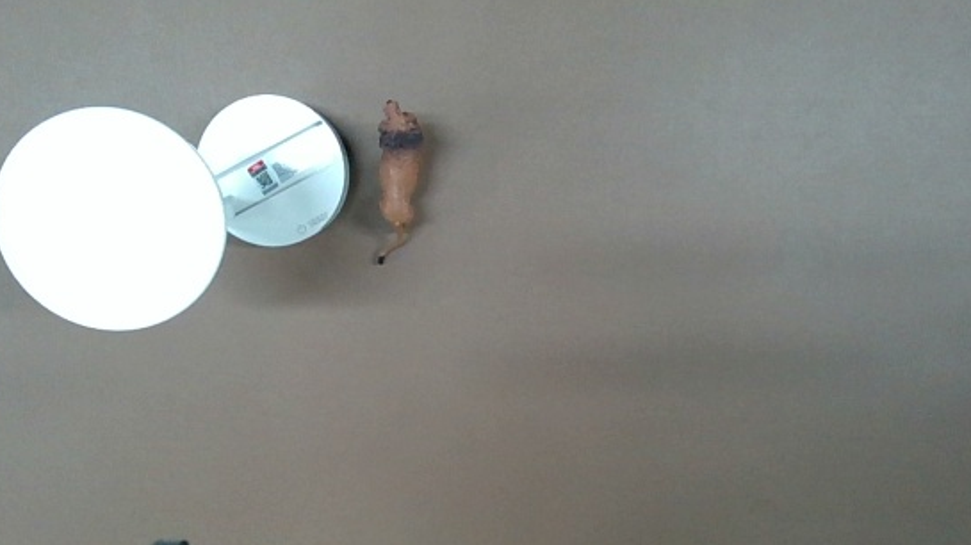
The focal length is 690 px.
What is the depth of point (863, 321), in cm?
61.4
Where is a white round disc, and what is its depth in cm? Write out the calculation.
Pixel: (109, 223)
Edges: (109, 107), (109, 328)
Apparent size = 328 − 107 = 221 px
Physical size ≈ 11.7 cm
Depth = focal length × physical size ÷ apparent size = 690 × 11.7 ÷ 221 = 36.5 cm
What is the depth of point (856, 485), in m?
0.648
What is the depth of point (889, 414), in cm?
63.3
